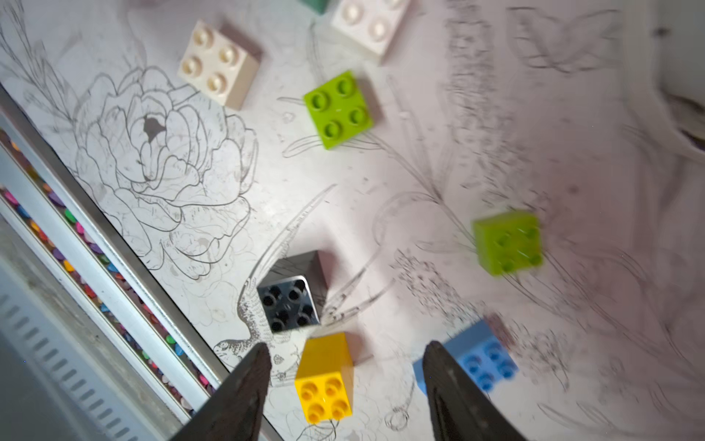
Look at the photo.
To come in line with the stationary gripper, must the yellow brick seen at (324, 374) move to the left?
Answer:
no
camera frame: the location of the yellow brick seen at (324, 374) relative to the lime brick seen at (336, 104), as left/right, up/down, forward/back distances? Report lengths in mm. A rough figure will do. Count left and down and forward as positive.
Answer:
(8, 154, 17)
